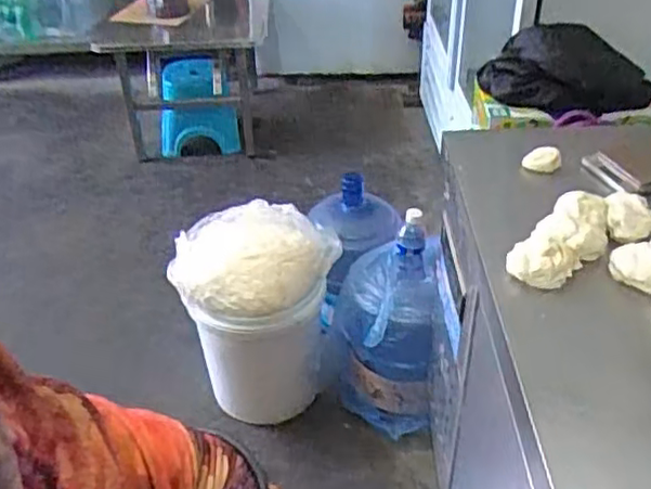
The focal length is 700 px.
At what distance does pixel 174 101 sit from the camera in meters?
2.490

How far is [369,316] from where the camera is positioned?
1.482 metres

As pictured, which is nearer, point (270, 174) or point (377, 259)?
point (377, 259)

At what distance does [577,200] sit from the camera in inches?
35.69

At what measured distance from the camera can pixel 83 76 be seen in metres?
2.703

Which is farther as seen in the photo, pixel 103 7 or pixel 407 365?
pixel 103 7

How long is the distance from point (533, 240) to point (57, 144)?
7.414 ft

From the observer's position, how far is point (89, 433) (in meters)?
0.264

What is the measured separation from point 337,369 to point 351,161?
1.156m

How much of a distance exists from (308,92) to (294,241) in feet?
4.758

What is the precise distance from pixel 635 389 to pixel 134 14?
2175 mm

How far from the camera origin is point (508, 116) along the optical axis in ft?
4.639

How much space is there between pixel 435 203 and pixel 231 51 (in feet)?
2.853

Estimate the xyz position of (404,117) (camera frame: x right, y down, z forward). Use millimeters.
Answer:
(321, -514, 2833)

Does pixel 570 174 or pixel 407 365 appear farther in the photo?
pixel 407 365

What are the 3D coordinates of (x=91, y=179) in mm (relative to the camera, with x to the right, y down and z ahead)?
(-827, -229, 2469)

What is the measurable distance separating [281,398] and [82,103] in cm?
168.8

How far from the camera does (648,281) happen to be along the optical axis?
800 millimetres

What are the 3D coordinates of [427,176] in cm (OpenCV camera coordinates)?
(35.2, -23.6, 241.1)

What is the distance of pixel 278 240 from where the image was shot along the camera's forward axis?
4.901 feet

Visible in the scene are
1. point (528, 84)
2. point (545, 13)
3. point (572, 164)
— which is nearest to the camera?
point (572, 164)

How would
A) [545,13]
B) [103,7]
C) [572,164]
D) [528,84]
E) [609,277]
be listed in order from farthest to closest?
[103,7] > [545,13] > [528,84] > [572,164] > [609,277]

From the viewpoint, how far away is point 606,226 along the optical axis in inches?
34.97
